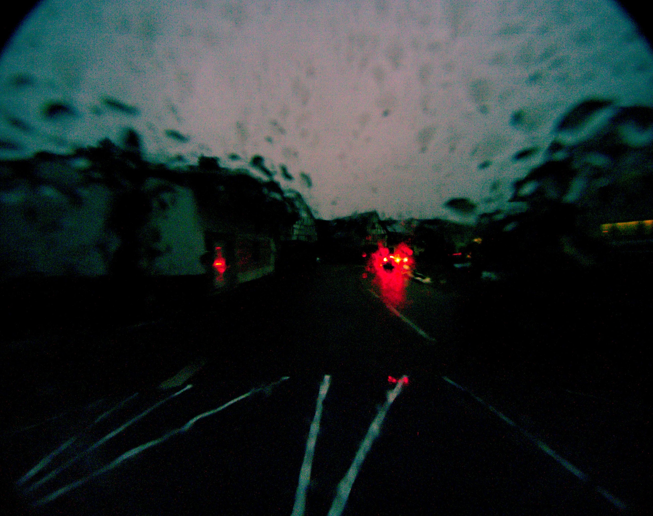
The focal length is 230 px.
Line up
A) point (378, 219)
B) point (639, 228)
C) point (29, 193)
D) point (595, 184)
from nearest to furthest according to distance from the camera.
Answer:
point (29, 193) → point (639, 228) → point (595, 184) → point (378, 219)

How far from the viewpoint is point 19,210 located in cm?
645

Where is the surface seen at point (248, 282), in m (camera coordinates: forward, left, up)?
(12.16, 4.19, -1.13)

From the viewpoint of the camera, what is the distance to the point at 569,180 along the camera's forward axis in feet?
64.4

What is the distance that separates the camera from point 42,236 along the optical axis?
6635 mm

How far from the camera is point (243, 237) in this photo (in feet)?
38.4

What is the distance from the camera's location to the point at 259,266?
1403 cm

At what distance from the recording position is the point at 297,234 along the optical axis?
33.8m

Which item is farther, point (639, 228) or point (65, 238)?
point (639, 228)

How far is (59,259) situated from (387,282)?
1376 centimetres

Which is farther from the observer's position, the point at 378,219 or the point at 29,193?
the point at 378,219

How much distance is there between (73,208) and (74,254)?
4.45 feet

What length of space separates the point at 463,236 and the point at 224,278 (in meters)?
56.9

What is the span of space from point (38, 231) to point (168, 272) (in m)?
3.43

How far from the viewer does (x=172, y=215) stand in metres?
7.60

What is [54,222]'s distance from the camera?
22.0 ft

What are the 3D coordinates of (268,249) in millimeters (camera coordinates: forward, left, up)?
(15377, 3971, 729)

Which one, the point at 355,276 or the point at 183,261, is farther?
the point at 355,276

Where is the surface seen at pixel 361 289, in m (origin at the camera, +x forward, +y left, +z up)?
(11.20, -1.63, -1.41)

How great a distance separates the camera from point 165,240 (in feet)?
24.9

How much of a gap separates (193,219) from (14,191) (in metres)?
4.41

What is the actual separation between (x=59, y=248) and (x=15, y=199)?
1593 millimetres

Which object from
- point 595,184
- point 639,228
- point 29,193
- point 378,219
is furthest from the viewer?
point 378,219
